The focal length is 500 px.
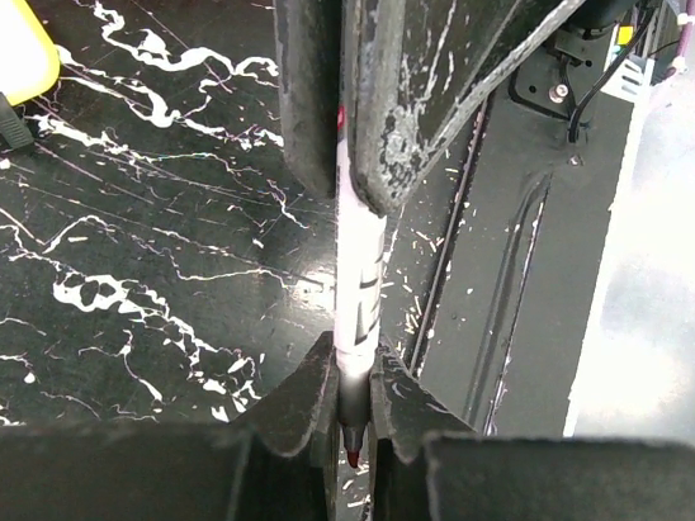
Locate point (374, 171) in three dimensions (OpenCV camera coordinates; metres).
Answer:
(0.004, -0.014, 0.081)

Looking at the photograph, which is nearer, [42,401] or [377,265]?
[377,265]

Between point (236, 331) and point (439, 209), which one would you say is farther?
point (439, 209)

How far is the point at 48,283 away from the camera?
0.314m

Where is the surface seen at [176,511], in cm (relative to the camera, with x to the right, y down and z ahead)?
(-1.2, 1.7, 3.3)

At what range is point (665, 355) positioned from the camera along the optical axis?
1.254ft

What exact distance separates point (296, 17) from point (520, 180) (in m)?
0.327

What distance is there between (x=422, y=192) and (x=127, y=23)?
237mm

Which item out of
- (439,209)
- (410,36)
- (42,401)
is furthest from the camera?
(439,209)

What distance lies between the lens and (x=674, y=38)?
41.7cm

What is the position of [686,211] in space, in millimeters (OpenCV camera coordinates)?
(282, -41, 401)

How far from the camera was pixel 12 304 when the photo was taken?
0.309m

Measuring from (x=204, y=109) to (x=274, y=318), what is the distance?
152 millimetres

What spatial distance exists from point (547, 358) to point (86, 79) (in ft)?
1.236

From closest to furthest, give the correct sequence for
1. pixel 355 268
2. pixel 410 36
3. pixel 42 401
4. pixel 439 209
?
pixel 410 36 → pixel 355 268 → pixel 42 401 → pixel 439 209

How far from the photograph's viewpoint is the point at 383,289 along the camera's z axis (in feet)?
1.190

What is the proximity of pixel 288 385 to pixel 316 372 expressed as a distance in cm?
1.1

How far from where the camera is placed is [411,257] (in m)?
0.372

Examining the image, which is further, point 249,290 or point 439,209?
point 439,209

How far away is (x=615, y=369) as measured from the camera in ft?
1.225

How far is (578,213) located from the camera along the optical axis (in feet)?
1.253

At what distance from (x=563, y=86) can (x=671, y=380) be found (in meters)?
0.248

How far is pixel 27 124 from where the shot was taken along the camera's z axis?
1.063 ft
